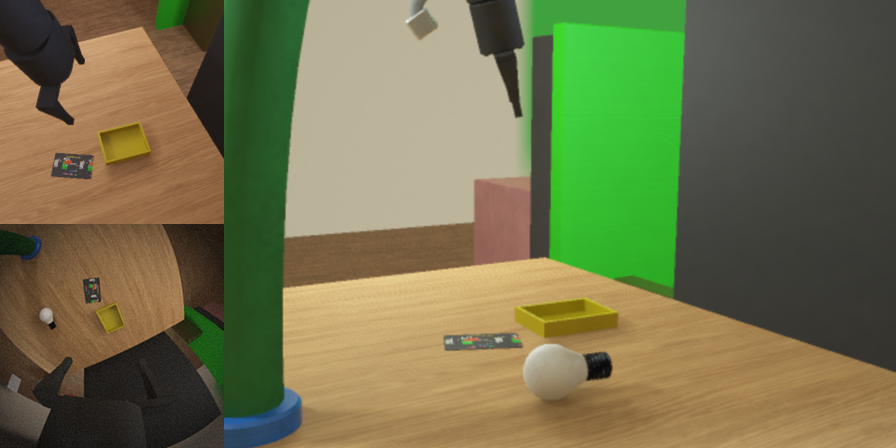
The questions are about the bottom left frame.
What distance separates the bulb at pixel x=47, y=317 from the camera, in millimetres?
276 millimetres
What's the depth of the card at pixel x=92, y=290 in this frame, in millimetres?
297 millimetres
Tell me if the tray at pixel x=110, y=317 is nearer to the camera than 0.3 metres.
nope
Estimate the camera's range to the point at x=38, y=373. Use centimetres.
150.9 centimetres
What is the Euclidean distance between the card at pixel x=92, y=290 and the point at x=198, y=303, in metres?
1.810 metres
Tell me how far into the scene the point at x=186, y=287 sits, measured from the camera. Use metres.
0.990 metres
